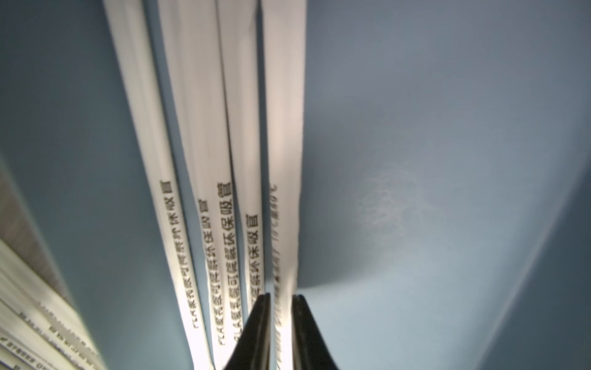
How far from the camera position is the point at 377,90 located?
6.8 centimetres

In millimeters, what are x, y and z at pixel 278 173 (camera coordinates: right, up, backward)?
(-3, 5, -82)

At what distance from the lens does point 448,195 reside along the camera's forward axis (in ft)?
0.253

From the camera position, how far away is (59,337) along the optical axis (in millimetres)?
174

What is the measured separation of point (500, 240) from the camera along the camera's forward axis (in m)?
0.081

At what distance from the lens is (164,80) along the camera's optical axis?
0.078 m

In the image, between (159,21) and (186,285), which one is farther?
(186,285)

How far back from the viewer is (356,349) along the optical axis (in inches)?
4.63

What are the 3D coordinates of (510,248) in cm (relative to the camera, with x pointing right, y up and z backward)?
(8.8, -2.3, -8.1)

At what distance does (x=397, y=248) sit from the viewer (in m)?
0.089

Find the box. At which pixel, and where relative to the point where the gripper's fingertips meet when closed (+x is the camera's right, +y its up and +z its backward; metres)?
[448, 144], offset (0.054, 0.064, 0.025)

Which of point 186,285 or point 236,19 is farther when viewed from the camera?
point 186,285

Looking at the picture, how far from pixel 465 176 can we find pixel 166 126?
4.56 inches

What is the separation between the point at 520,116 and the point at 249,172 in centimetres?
9.2

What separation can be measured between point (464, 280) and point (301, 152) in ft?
0.291

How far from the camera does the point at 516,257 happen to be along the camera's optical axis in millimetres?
82

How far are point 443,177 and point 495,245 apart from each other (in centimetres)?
3.6
